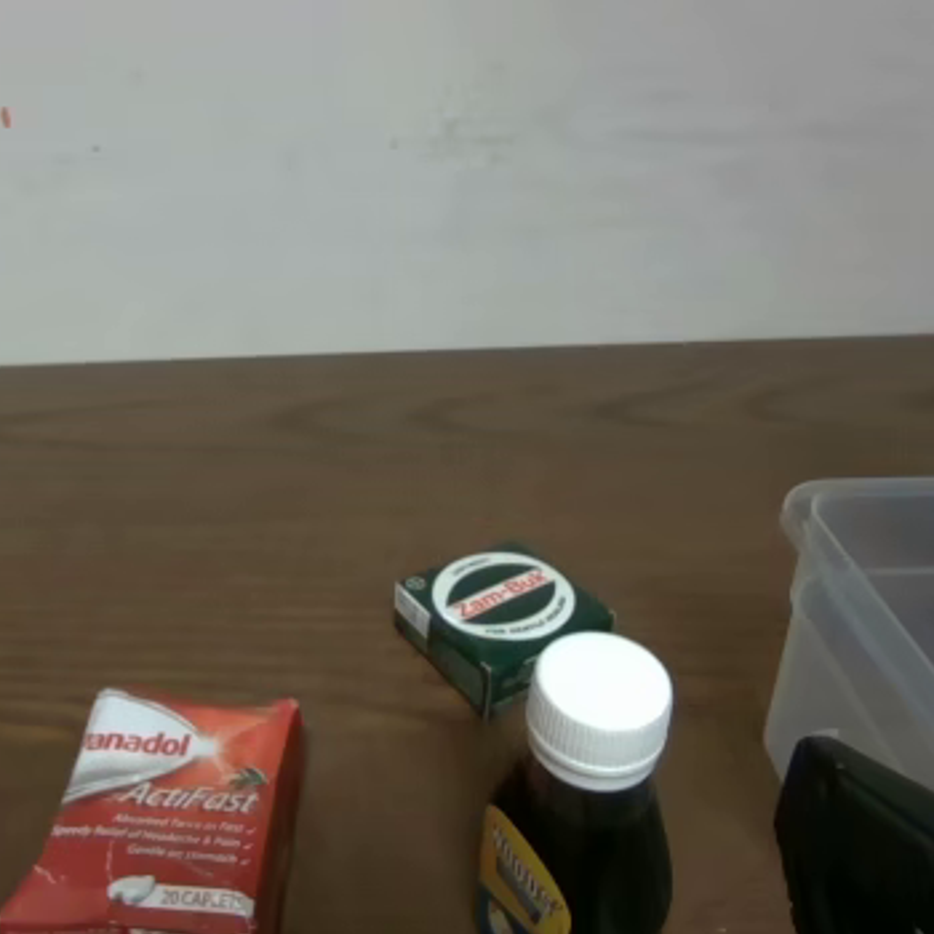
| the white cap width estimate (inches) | 1 |
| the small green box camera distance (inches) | 14 |
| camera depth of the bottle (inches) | 8 |
